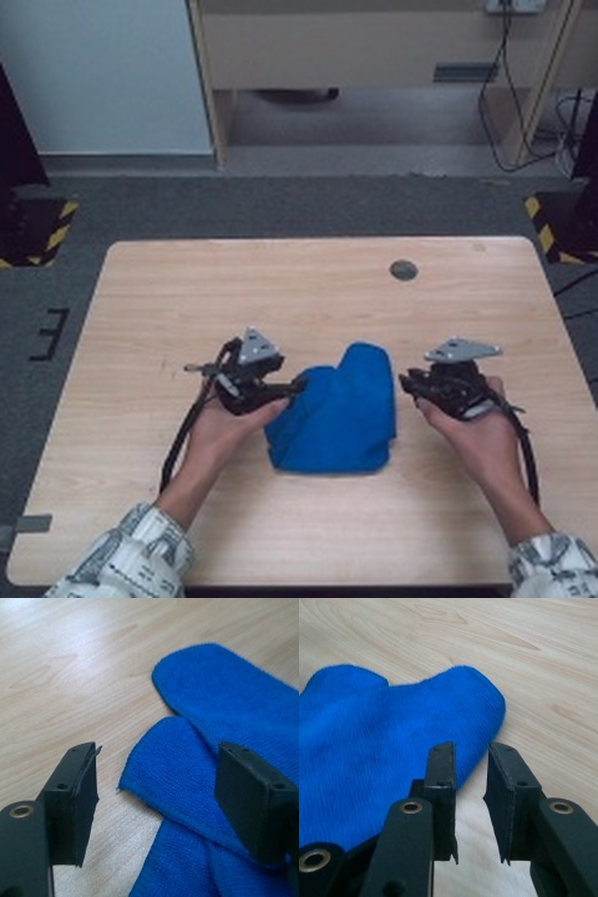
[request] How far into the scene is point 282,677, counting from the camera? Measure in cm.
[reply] In this image, the depth of point 282,677 is roughly 23.4 cm.
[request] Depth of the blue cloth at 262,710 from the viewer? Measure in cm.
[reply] The depth of the blue cloth at 262,710 is 19.5 cm.
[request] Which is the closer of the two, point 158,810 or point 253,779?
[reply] Between point 158,810 and point 253,779, the one that comes first in depth is point 253,779.
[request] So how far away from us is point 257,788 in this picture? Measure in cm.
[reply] From the lens, point 257,788 is about 7.3 cm away.
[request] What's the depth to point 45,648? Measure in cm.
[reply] Looking through the camera, point 45,648 is about 22.6 cm away.
